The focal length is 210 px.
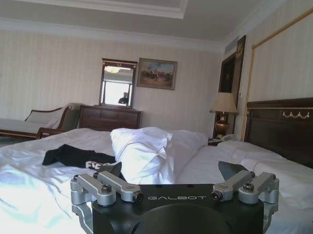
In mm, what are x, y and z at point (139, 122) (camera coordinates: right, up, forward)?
(-323, -113, 4055)

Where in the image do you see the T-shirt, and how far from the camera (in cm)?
[74,156], 121.0 cm

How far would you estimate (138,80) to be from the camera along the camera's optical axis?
4.43 meters

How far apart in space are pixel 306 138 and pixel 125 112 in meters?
2.97

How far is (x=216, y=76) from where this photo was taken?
4428mm

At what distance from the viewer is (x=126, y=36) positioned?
4.39m

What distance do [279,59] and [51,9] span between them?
3.61m

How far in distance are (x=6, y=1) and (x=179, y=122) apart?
371.8 cm

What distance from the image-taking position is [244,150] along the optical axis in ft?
6.32

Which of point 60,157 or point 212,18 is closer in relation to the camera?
point 60,157

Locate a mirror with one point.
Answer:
[118, 83]

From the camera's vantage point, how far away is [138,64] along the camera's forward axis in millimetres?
4412

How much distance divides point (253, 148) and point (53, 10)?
12.613ft

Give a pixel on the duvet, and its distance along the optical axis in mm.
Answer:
(141, 153), 918 mm

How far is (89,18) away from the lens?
3.85 meters

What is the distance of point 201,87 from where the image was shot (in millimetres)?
4442

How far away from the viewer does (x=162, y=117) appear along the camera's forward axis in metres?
4.47

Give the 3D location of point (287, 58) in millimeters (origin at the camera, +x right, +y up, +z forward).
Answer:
(1288, 579, 2066)

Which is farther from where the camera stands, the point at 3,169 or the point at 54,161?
the point at 54,161
